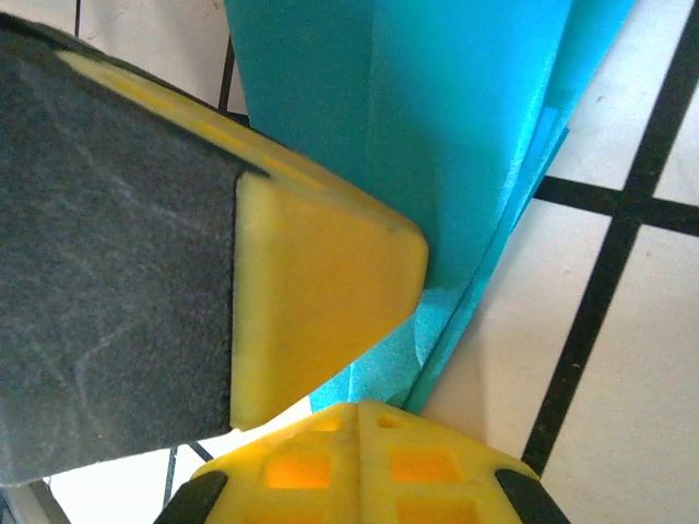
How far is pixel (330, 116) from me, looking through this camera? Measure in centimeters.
around 9.4 centimeters
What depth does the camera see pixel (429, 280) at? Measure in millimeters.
around 79 millimeters
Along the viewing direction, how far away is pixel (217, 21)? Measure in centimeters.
around 11.5 centimeters
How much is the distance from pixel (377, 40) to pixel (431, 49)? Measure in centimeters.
around 1.4 centimeters
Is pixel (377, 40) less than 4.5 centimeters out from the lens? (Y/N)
N
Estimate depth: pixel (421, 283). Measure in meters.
around 0.077 meters
